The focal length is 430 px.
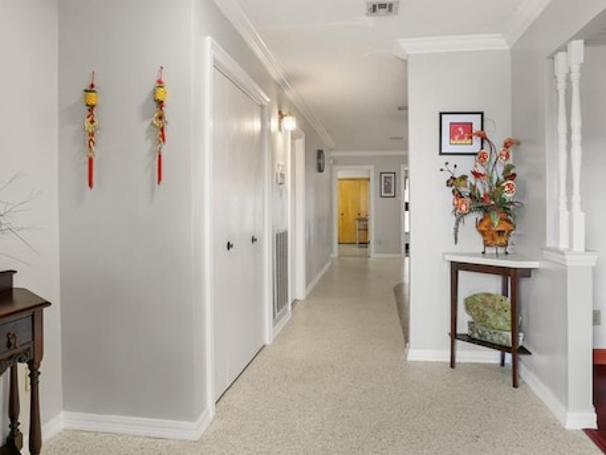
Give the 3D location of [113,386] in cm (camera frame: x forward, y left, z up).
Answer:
(219, 93, -79)

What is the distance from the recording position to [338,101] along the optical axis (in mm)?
4816

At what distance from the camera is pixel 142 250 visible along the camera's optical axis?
6.96ft

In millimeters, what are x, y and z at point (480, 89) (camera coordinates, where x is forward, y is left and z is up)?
(2970, -1270, 985)

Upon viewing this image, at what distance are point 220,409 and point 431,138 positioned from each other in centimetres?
224

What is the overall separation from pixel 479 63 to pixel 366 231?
8875 mm

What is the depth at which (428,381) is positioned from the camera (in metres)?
2.71

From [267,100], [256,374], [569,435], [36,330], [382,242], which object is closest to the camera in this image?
[36,330]

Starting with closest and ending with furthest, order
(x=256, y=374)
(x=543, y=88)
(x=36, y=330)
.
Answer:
(x=36, y=330) < (x=543, y=88) < (x=256, y=374)

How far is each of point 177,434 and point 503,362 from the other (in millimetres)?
2186

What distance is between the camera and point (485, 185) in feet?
9.58

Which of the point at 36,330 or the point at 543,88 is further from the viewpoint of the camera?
the point at 543,88

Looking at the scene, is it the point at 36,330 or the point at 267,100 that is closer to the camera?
the point at 36,330

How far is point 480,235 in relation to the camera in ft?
9.74

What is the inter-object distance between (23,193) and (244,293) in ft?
4.76

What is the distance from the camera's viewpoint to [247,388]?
267 cm

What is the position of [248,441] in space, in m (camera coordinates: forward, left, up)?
(2.07, 0.25, -1.01)

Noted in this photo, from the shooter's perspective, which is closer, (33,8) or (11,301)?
(11,301)

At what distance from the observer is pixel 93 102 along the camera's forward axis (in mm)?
2051

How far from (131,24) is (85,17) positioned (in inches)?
9.6

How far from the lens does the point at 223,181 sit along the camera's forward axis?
8.33ft

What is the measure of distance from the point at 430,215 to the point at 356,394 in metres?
1.35

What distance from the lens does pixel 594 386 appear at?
260 centimetres
